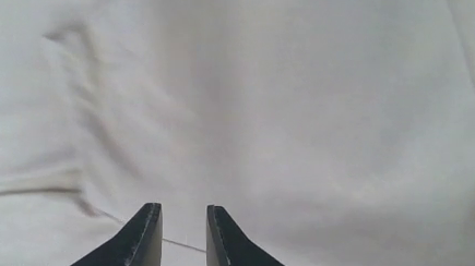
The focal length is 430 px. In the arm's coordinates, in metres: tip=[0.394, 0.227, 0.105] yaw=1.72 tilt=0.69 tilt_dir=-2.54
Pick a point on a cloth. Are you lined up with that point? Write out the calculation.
Cloth: pixel (297, 67)
Going straight down, the gripper lands at: (238, 159)
Gap right in the picture ≈ 0.027 m
Gap up in the picture ≈ 0.047 m
Picture right, in the arm's axes = (cos(yaw), sin(yaw)) = (cos(1.72), sin(1.72)) = (-0.149, 0.989)
Picture up, in the arm's axes = (-sin(yaw), cos(yaw)) = (-0.989, -0.149)
Move = gap right × picture right + gap up × picture up = 0.027 × (-0.149, 0.989) + 0.047 × (-0.989, -0.149) = (-0.051, 0.020) m
Target = tip + move = (0.394, 0.227) + (-0.051, 0.020) = (0.343, 0.247) m
Length of the move = √((-0.051)² + 0.020²) = 0.055 m
Lined up (within 0.02 m)? 0.055 ≥ 0.02, so no
